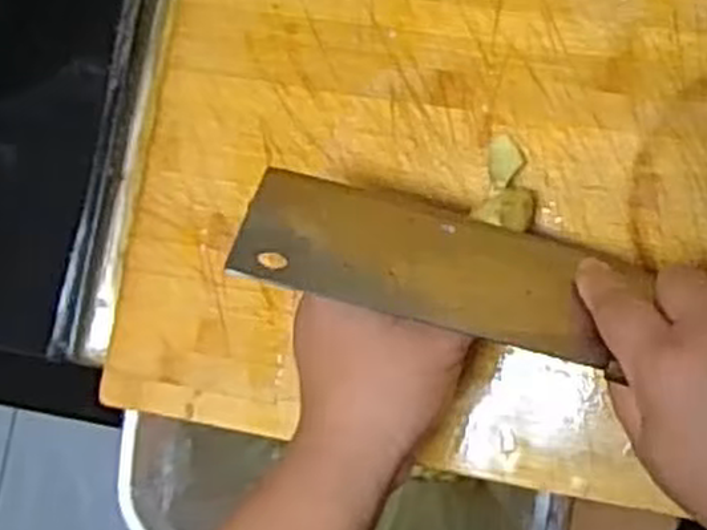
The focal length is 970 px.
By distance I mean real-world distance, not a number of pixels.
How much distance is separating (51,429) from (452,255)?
1.274 m

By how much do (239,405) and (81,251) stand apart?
0.126 meters

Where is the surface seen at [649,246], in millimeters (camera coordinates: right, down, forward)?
(149, -9, 470)

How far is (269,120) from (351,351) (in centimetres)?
17.4

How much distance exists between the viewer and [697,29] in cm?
46.7

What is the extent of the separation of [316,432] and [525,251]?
0.115 m

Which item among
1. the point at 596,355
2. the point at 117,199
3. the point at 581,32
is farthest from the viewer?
the point at 117,199

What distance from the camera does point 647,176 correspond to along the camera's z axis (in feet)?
1.544

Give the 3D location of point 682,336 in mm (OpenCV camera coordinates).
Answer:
(121, 26, 343)

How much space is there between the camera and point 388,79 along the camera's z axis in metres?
0.511

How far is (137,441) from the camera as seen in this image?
638 mm

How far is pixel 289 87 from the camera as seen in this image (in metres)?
0.526

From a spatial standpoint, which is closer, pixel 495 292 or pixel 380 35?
pixel 495 292

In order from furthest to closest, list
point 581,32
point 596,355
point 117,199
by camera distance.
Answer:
point 117,199, point 581,32, point 596,355

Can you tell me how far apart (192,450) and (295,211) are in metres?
0.316

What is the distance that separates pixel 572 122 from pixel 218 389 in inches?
9.15

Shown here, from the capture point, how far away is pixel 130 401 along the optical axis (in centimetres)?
54.5

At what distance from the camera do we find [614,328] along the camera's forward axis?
0.366 meters

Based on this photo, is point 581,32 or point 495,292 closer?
point 495,292

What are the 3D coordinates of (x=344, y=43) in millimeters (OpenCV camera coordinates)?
(-4, -120, 519)

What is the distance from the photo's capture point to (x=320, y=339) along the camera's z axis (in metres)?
0.414

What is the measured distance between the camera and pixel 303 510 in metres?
0.380

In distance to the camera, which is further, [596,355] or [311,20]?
[311,20]
